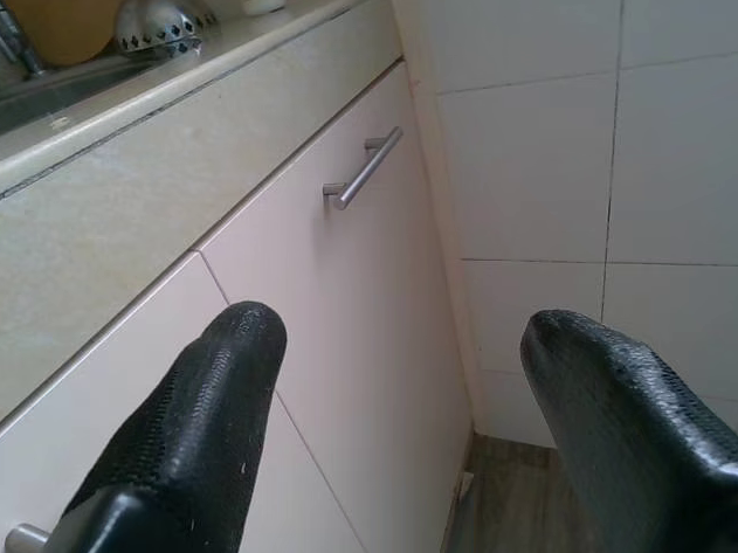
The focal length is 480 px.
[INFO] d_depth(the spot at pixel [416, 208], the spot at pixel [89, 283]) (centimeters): 40
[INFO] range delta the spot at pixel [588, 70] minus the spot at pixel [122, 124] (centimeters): 28
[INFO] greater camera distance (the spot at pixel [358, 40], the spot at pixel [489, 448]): spot at pixel [489, 448]
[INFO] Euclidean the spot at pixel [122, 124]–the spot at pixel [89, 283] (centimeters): 8
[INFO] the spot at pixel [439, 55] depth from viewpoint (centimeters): 56
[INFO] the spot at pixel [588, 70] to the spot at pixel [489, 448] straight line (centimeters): 71
